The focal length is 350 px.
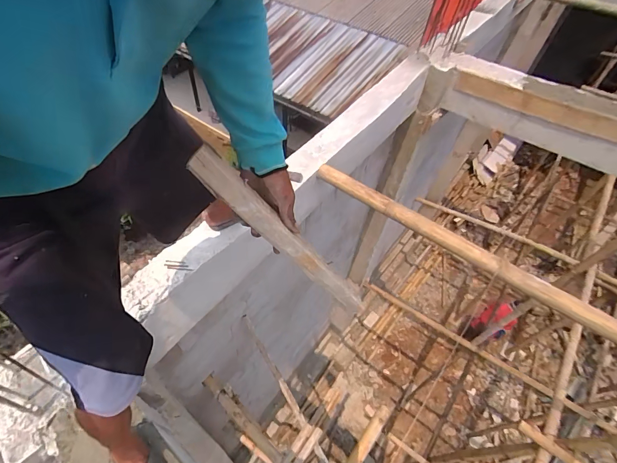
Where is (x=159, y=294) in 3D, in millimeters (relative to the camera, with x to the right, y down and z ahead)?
(-506, 213, 1128)

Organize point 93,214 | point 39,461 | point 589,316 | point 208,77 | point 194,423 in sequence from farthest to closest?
point 194,423
point 589,316
point 39,461
point 93,214
point 208,77

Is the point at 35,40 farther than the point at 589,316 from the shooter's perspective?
No

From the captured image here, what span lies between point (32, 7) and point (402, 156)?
2.658 meters

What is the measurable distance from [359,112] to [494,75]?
99.4 cm

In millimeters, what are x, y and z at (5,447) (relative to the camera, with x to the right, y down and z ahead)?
(-782, 559, 825)

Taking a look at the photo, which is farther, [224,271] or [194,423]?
[194,423]

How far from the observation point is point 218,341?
2.020 meters

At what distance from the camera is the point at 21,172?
0.933ft

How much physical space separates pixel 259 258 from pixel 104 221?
3.329ft

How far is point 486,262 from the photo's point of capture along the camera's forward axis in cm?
133.8

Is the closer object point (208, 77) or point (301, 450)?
point (208, 77)

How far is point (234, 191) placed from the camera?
1.626 ft

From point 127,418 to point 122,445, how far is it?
0.165 ft

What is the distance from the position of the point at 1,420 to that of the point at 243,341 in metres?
1.332

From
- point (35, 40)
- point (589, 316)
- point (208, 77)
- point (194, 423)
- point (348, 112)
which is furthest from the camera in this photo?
point (194, 423)

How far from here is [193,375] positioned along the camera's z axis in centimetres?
205.3

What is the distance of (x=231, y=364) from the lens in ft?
7.479

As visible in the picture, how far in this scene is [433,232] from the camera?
1.425 m

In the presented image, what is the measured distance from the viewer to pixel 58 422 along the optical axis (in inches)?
34.29

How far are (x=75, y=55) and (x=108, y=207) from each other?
388 millimetres

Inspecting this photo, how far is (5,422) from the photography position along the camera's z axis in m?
0.850

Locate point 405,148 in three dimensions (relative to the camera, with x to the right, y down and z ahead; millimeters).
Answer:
(700, -606, 2623)
